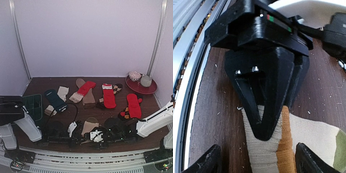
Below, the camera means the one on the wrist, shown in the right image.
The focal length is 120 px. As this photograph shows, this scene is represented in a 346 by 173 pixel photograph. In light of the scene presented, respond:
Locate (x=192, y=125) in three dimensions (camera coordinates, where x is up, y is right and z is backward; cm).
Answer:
(-4.2, -7.2, -11.4)

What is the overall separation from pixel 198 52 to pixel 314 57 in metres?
0.218

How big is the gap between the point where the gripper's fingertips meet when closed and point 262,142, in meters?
0.010

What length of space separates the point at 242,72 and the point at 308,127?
4.79 inches

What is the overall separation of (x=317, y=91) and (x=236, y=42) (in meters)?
0.167

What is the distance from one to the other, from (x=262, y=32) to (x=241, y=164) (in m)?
0.127

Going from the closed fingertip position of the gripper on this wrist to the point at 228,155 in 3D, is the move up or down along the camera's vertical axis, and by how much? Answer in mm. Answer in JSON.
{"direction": "down", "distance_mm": 19}

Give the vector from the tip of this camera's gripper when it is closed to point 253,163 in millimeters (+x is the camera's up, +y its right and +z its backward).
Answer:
(-21, -5, -11)

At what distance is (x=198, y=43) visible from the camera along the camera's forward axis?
159mm

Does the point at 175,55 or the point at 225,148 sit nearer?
the point at 225,148

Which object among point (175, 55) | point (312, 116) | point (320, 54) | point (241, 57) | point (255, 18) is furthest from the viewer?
point (320, 54)

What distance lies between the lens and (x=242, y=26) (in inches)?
2.67

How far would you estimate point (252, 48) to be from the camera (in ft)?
0.256

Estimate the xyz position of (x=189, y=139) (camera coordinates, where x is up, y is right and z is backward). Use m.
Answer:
(-0.056, -0.074, -0.107)

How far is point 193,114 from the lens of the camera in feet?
0.394

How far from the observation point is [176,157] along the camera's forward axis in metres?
0.093

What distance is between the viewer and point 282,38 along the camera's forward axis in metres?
0.074

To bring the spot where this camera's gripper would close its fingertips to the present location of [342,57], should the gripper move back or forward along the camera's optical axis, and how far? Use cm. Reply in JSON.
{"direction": "back", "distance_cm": 2.9}

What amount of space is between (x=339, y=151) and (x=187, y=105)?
0.757ft

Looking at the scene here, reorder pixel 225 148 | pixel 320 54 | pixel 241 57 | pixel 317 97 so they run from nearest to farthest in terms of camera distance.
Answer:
1. pixel 241 57
2. pixel 225 148
3. pixel 317 97
4. pixel 320 54

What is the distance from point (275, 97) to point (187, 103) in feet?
0.336

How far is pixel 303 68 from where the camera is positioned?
0.333 ft

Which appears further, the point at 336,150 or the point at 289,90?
the point at 336,150

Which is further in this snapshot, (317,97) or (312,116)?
(317,97)

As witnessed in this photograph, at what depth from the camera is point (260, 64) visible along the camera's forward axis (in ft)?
0.275

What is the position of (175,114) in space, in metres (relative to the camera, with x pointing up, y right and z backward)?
(-0.031, -0.093, -0.112)

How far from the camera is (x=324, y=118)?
17.6cm
